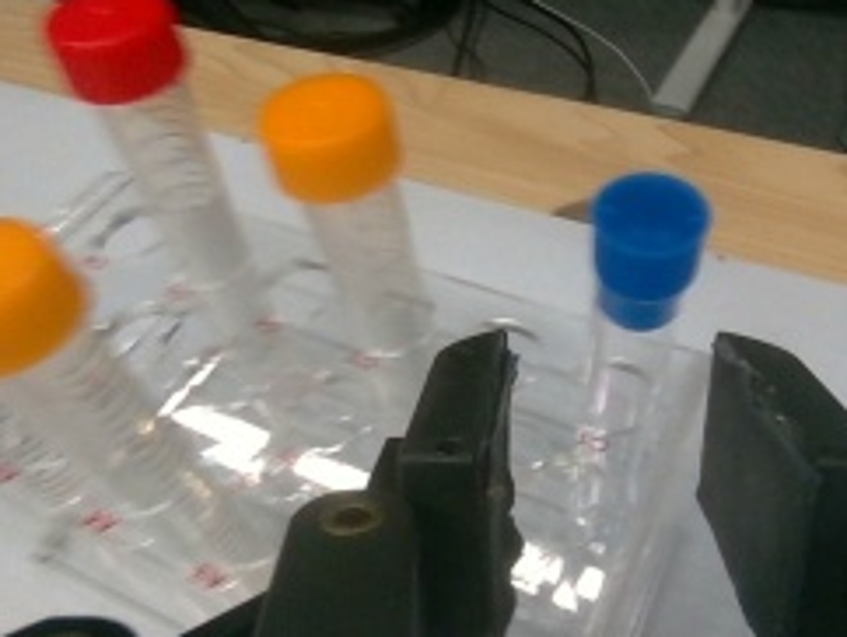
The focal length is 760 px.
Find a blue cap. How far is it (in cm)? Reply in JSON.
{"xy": [652, 211], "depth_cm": 10.5}
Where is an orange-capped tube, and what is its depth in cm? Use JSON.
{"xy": [327, 124], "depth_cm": 11.5}
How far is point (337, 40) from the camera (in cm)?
150.2
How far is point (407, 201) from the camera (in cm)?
28.9
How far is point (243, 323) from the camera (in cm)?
16.3
